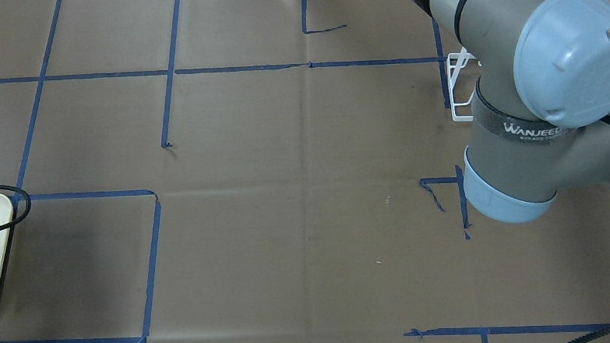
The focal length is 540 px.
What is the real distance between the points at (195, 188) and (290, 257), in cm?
20.0
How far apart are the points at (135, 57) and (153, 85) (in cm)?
7.6
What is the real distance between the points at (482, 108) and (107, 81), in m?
0.77
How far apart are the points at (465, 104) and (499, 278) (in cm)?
30.4
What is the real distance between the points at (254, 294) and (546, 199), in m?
0.48
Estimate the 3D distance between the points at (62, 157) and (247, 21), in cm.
41.9
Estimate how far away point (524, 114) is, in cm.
37.4
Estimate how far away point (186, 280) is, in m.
0.83
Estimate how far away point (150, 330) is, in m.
0.80
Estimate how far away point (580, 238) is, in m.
0.83
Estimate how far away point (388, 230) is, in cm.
84.5
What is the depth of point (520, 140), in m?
0.39
